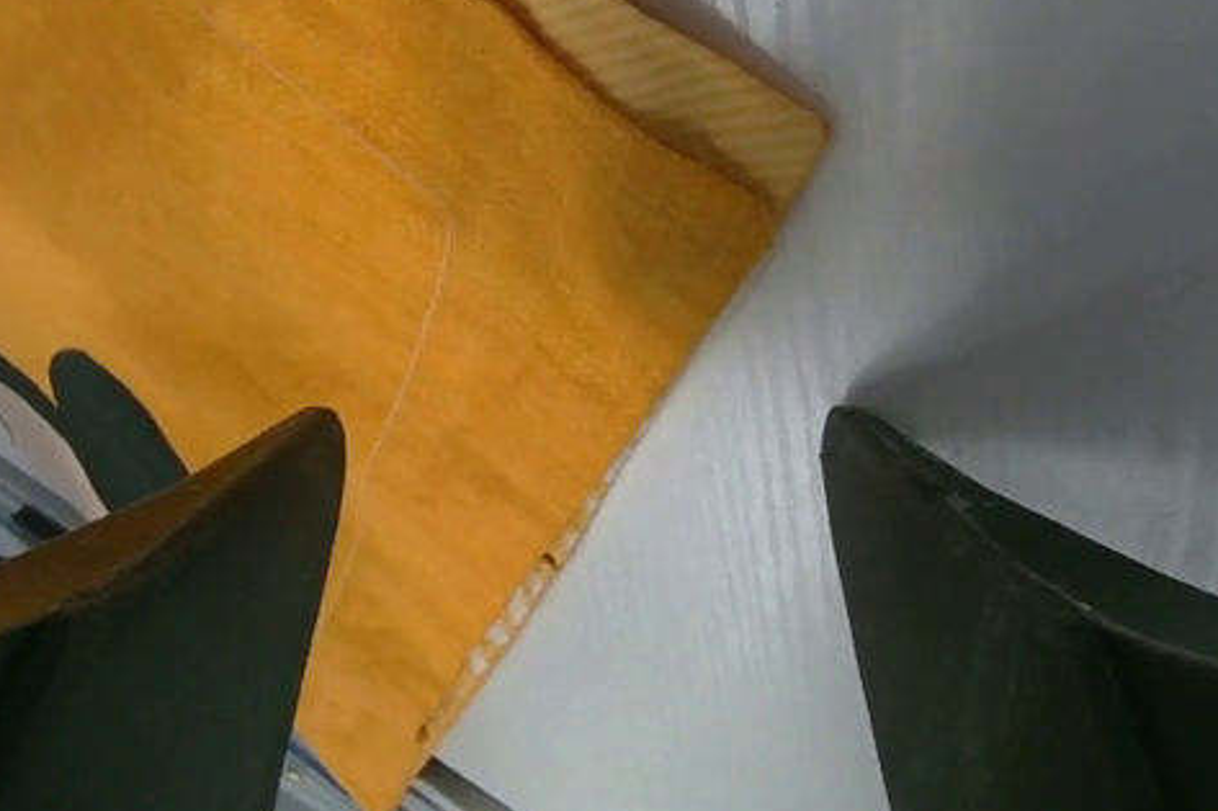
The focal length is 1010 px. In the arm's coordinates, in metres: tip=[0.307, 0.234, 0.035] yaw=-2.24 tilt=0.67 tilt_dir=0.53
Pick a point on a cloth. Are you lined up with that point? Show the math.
Cloth: at (238, 124)
Going straight down, the gripper lands at: (642, 362)
Gap right in the image ≈ -0.096 m
Gap up in the image ≈ 0.011 m
Image right, in the arm's axes = (cos(yaw), sin(yaw)) = (cos(-2.24), sin(-2.24)) = (-0.620, -0.784)
Image up, in the arm's axes = (-sin(yaw), cos(yaw)) = (0.784, -0.620)
Move = gap right × image right + gap up × image up = -0.096 × (-0.620, -0.784) + 0.011 × (0.784, -0.620) = (0.068, 0.068) m
New position = tip + move = (0.307, 0.234) + (0.068, 0.068) = (0.375, 0.302) m
Distance to move = √(0.068² + 0.068²) = 0.096 m
Lined up (within 0.02 m)? 0.096 ≥ 0.02, so no
